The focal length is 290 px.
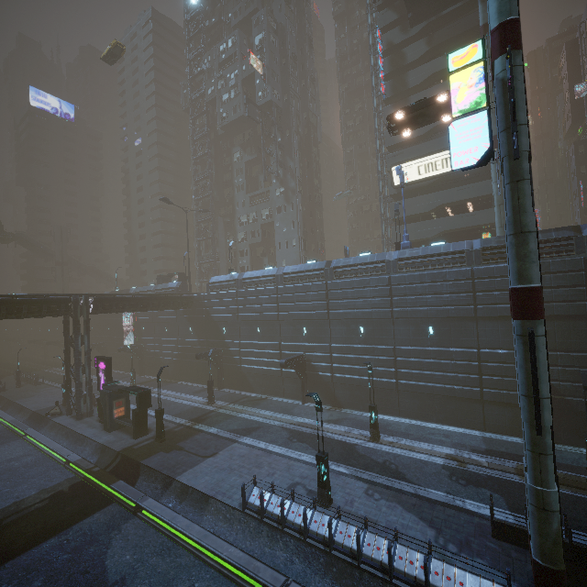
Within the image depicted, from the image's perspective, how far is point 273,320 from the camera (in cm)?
3184

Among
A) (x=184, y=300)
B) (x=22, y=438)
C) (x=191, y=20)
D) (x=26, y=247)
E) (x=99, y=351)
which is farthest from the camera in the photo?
(x=26, y=247)

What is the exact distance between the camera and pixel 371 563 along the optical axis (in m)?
11.0

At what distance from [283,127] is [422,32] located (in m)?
22.0

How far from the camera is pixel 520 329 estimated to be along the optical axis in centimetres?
982

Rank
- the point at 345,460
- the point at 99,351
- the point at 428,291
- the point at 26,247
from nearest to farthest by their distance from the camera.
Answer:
1. the point at 345,460
2. the point at 428,291
3. the point at 99,351
4. the point at 26,247

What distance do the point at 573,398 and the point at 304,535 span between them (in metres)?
18.6

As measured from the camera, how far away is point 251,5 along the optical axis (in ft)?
164

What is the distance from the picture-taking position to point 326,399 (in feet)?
93.6

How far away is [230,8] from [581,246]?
226 feet

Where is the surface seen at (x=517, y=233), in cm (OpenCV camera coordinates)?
(749, -201, 980)

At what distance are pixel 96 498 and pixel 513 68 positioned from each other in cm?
2900

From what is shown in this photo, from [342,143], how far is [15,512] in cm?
7976

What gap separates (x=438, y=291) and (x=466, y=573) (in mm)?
16923

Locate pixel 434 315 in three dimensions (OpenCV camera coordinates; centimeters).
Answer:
(1098, 168, 2289)

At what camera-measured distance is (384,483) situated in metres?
16.0

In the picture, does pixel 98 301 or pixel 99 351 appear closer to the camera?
pixel 98 301

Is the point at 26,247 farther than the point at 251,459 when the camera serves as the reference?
Yes

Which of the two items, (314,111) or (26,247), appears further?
(26,247)

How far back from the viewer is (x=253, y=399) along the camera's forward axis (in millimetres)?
31469

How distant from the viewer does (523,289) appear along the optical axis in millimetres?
9703

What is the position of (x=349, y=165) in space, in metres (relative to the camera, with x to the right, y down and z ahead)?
(13.15, -29.83, 68.44)

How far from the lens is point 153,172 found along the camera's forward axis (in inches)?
2734
